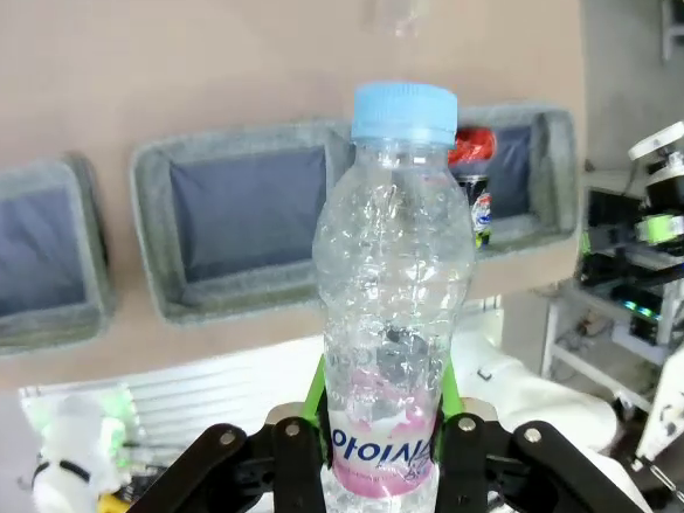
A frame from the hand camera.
**Is the spot at pixel (567, 498) located more distant from the camera compared to the spot at pixel (396, 511)?**
nope

**In this picture, how far from the camera is the spot at pixel (637, 35) (millimeters)?**
1799

**distance the spot at pixel (396, 511) and the spot at pixel (461, 493)
[millimeters]**
52

**Okay, how far behind the spot at pixel (461, 493) does the spot at pixel (425, 192) sit (millimeters)?**
20

